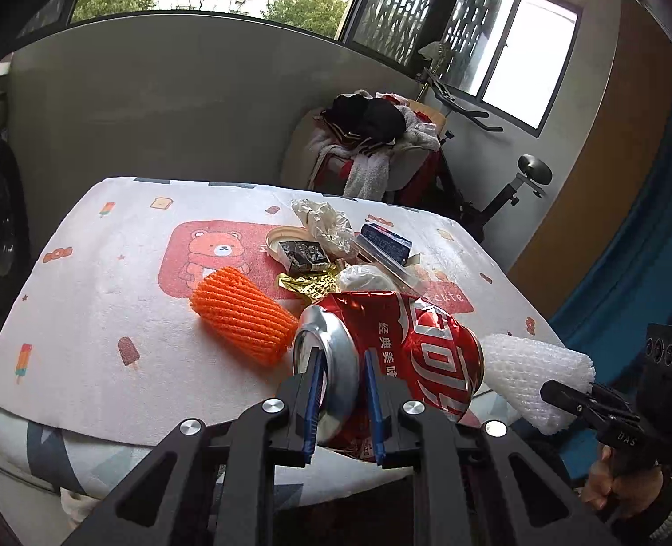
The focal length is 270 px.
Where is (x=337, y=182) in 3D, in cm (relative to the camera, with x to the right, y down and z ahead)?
(0.8, -39.2, 113.9)

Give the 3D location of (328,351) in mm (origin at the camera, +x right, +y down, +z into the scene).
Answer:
(-3, 32, 108)

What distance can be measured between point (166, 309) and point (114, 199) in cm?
31.8

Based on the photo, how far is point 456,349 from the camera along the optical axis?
13.1cm

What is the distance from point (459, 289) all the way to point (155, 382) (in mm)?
493

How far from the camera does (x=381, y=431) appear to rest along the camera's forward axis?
0.070 metres

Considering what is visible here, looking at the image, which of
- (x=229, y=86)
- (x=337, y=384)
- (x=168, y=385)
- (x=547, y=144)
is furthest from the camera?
(x=547, y=144)

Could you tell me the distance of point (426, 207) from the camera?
145.1 centimetres

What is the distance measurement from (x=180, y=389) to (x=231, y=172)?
1.196 metres

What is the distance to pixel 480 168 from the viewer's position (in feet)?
4.695

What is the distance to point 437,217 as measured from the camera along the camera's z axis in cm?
73.8

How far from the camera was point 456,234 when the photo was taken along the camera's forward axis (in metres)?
0.689

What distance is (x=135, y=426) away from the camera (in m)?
0.164

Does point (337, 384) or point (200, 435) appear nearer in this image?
point (200, 435)

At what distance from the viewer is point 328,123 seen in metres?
1.124

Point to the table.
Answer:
[98,309]

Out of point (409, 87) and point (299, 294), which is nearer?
point (299, 294)

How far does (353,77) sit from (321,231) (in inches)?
50.44
